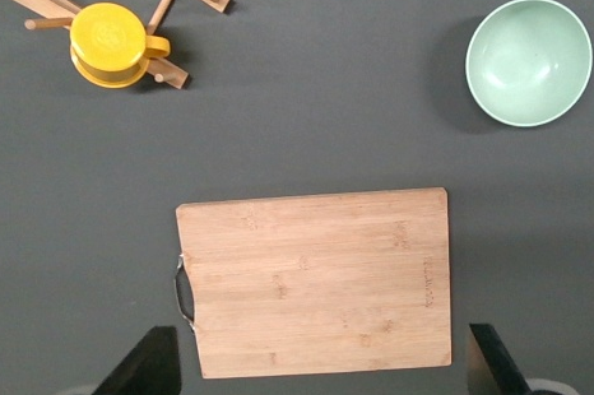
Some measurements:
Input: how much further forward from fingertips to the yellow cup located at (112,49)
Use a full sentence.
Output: Along where the gripper points, the separation between its tips and the yellow cup located at (112,49) is 31.9 cm.
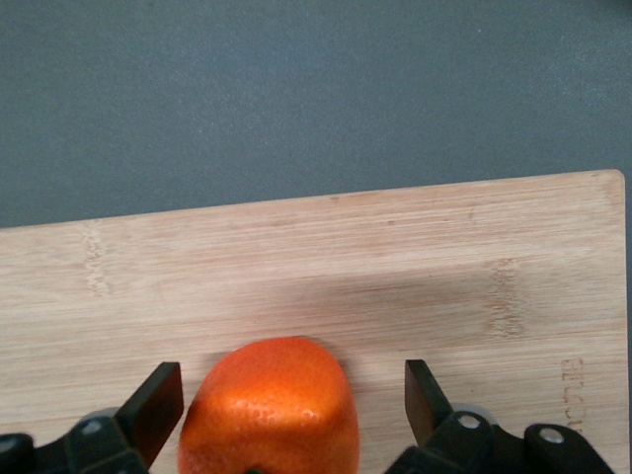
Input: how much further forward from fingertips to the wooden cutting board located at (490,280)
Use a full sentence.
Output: Along where the gripper points, the separation between its tips and the wooden cutting board located at (490,280) is 1.0 cm.
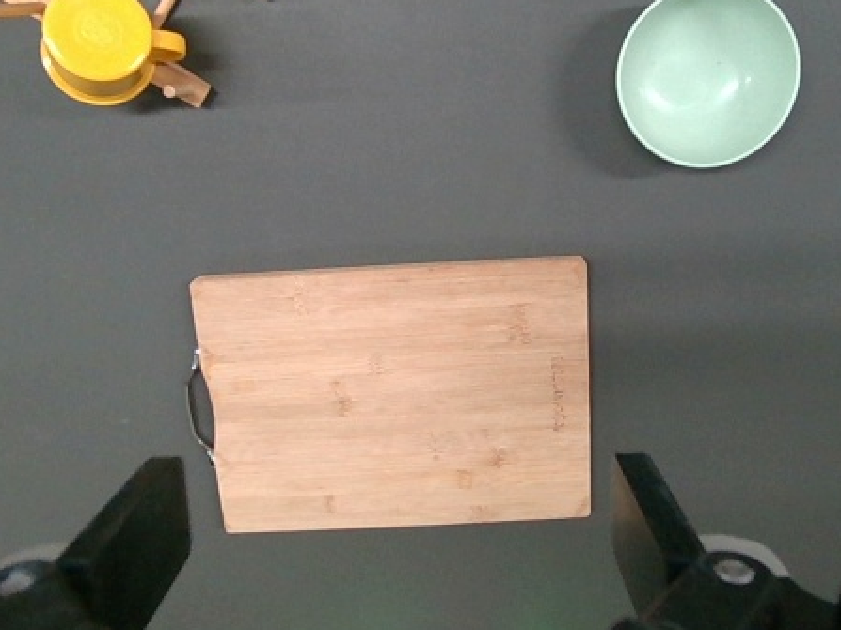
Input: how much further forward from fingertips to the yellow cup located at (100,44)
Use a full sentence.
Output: Along where the gripper points, the separation between its tips and the yellow cup located at (100,44) is 32.5 cm.
